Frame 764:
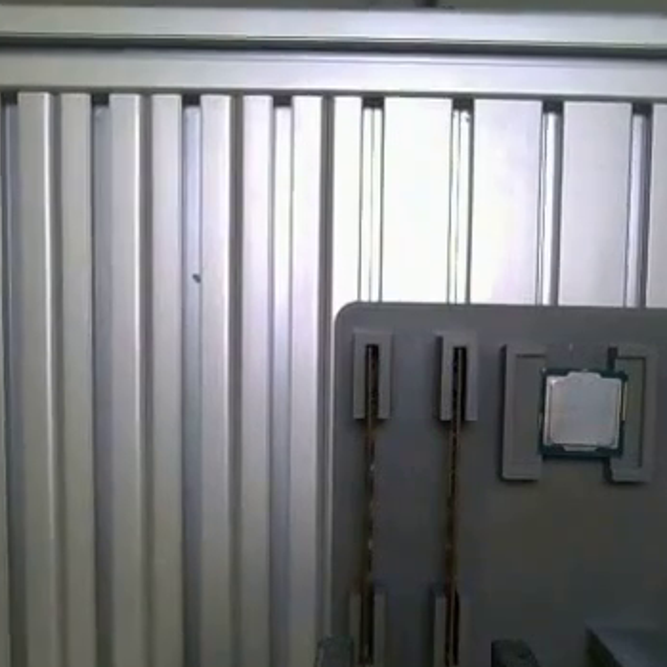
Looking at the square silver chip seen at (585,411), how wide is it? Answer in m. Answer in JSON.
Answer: {"estimate_m": 0.033}
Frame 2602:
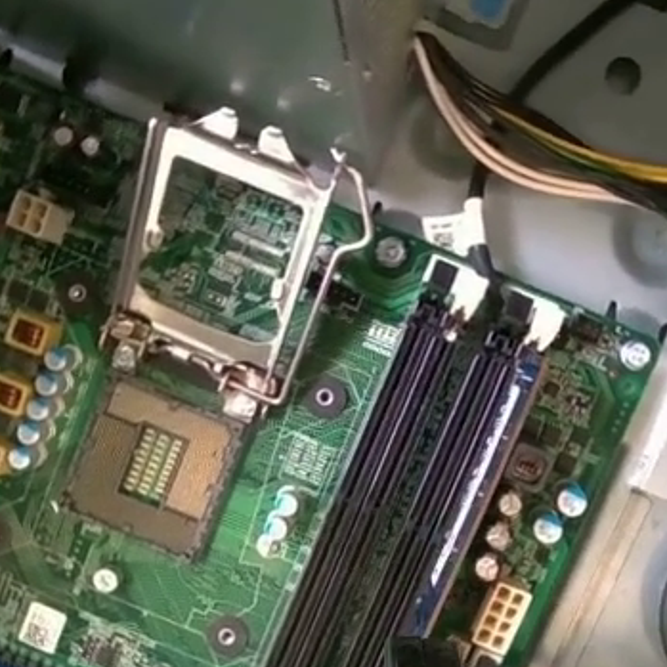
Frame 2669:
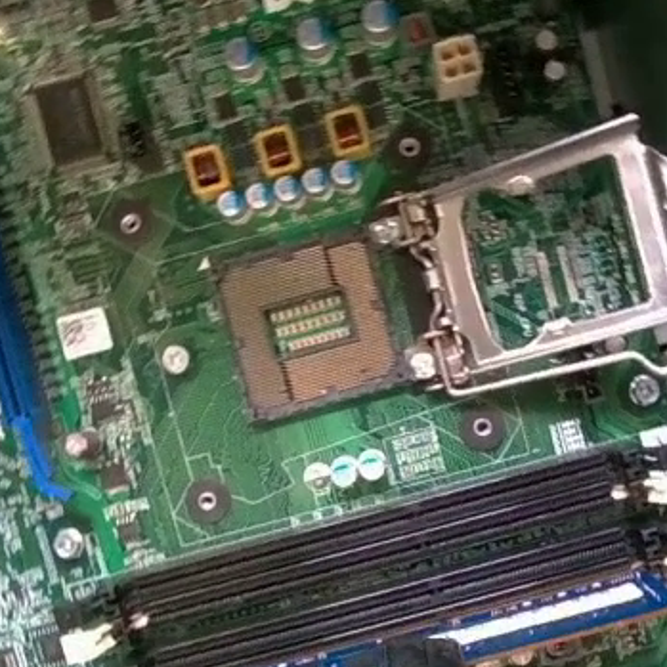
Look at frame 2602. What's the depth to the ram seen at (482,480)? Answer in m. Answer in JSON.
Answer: {"estimate_m": 0.184}
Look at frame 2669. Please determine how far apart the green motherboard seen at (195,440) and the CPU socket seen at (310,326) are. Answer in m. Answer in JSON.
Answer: {"estimate_m": 0.043}
